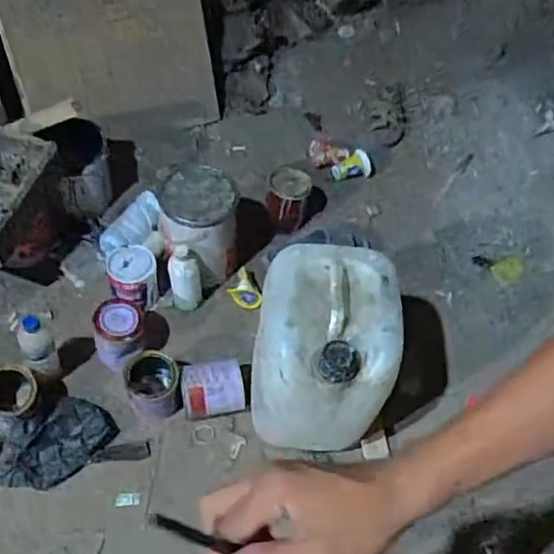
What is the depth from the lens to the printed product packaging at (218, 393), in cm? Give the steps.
Edges: (181, 393), (245, 385)
Actual size parallel to the image plane ≈ 13.7 cm
Apparent size = √((245 − 181)² + (393 − 385)²) = 64 px
Focal length ≈ 620 px
Depth = focal length × actual size / apparent size = 620 × 13.7 / 64 = 132.7 cm
